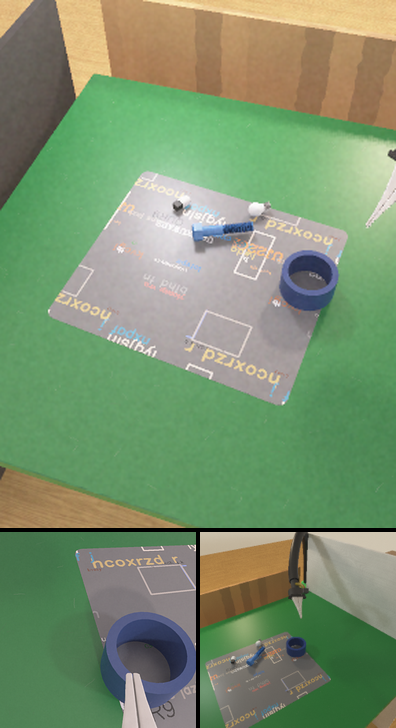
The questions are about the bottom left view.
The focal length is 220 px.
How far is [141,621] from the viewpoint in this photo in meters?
0.25

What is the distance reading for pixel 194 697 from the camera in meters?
0.25

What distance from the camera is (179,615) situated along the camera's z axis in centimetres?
32.6

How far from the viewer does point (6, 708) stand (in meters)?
0.23

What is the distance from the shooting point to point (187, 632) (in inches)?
12.16

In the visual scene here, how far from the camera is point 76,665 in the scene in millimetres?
263

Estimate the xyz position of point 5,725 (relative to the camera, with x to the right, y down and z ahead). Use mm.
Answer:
(-87, 90, 220)

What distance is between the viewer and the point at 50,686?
24.6 centimetres

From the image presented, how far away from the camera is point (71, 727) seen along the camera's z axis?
22.5 centimetres

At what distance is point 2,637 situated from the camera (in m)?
0.27

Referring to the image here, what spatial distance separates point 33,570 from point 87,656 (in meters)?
0.16

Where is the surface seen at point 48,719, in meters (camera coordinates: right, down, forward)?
(-0.049, 0.089, 0.227)

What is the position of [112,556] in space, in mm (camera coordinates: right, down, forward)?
(26, -127, 386)
